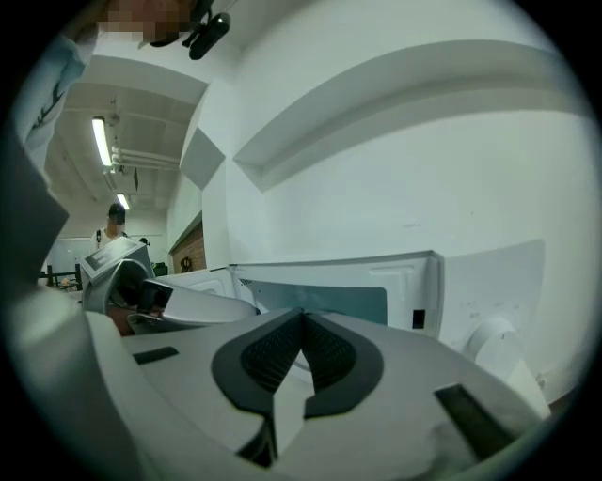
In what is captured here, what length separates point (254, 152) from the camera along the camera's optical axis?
557mm

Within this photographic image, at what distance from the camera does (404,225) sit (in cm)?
33.0

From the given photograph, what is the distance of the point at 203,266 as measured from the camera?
1398mm

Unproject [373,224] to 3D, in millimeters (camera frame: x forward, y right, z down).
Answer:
(382, 207, -38)

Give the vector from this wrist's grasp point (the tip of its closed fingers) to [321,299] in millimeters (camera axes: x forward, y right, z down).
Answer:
(349, 73, 155)

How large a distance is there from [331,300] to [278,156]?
63.2cm

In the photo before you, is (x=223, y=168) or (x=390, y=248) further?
(x=223, y=168)

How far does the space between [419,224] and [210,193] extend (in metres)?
0.896

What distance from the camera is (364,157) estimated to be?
38.2cm

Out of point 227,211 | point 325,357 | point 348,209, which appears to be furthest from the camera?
point 227,211

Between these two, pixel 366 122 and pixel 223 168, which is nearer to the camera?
pixel 366 122

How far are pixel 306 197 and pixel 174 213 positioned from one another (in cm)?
280.7

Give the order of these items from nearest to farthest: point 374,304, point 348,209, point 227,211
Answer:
point 374,304
point 348,209
point 227,211

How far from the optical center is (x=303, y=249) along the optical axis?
1.762 feet

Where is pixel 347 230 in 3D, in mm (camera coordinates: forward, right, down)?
(430, 143, -23)

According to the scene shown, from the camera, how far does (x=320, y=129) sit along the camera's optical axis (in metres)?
0.462

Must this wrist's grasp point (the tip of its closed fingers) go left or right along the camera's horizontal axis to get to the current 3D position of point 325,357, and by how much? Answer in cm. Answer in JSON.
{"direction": "right", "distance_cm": 2.2}

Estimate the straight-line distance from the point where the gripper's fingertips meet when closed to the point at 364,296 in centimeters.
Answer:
34.3

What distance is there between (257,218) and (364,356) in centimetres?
64.8

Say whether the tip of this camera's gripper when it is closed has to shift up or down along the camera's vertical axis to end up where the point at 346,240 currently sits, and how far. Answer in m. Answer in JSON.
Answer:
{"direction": "up", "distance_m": 0.047}

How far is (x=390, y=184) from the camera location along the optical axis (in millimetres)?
345

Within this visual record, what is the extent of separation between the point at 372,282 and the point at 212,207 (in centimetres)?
76.5

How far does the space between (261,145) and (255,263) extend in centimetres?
52.5

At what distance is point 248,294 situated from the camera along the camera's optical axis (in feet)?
0.963

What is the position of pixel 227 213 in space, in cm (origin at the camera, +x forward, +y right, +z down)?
(52.8, -30.0, -9.8)

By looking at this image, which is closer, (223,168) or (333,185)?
(333,185)

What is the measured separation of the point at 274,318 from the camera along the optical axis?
8.7cm
